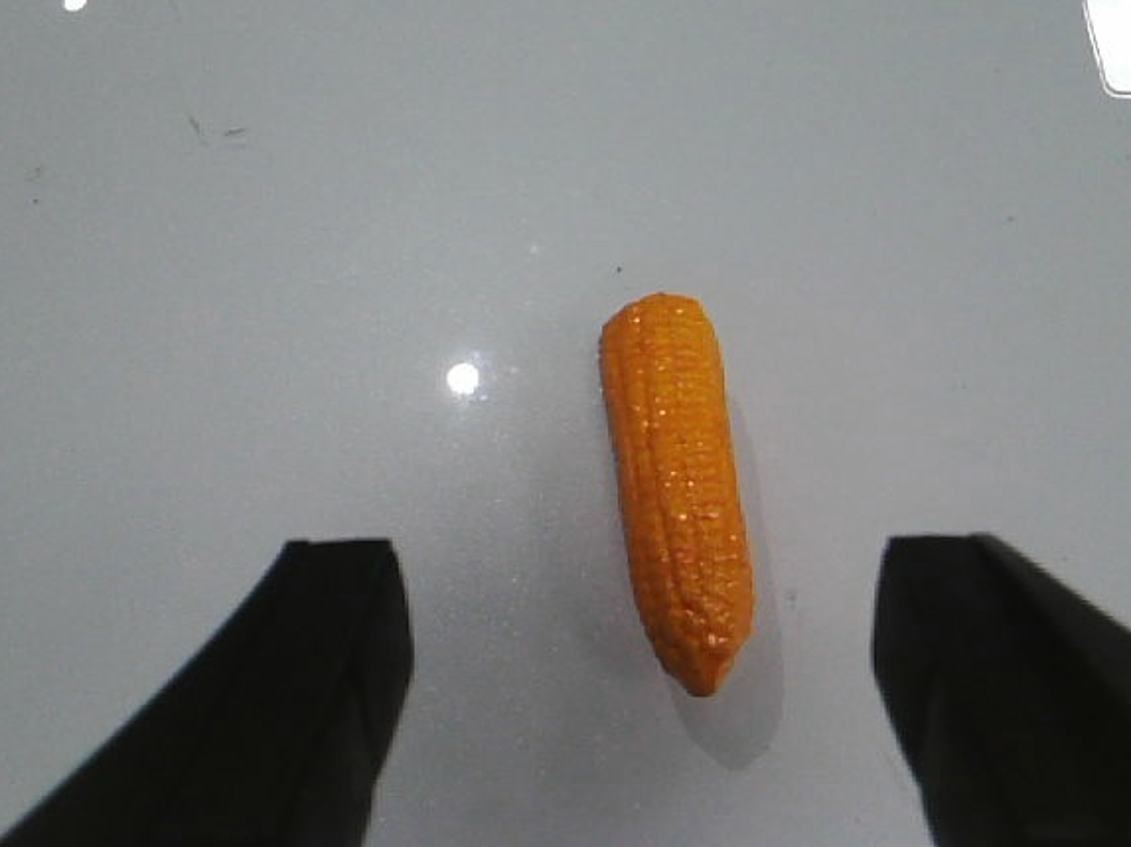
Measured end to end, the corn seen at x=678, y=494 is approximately fourteen centimetres.
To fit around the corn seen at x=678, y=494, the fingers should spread four centimetres.
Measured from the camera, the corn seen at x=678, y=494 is thirty centimetres away.
